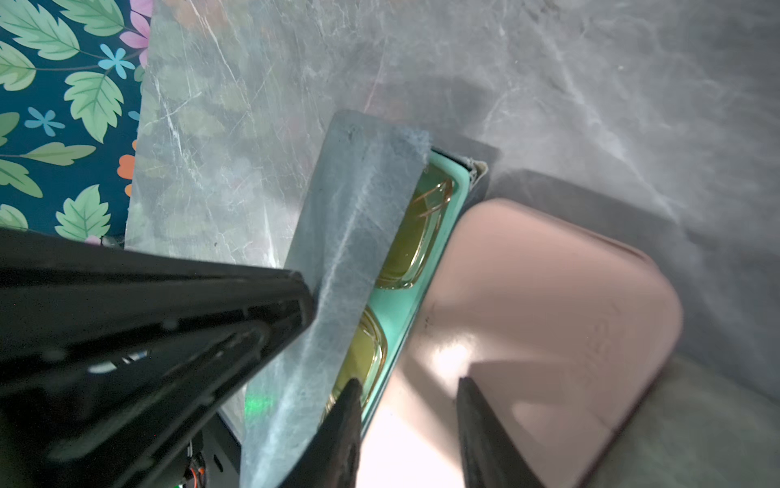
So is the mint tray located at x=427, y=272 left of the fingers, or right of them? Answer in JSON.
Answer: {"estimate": "right"}
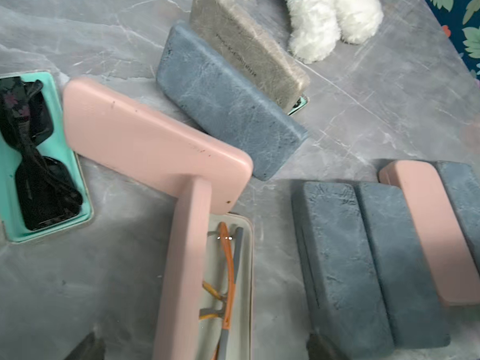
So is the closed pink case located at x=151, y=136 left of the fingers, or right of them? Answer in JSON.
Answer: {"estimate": "left"}
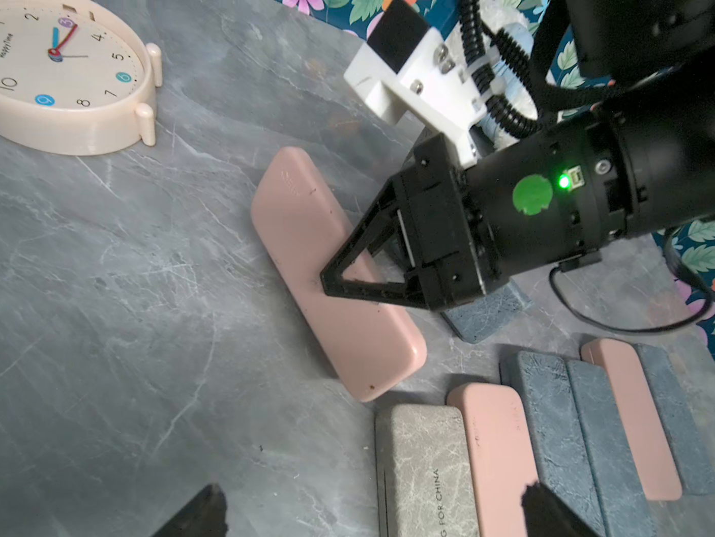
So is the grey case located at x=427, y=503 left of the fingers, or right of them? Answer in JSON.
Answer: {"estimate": "right"}
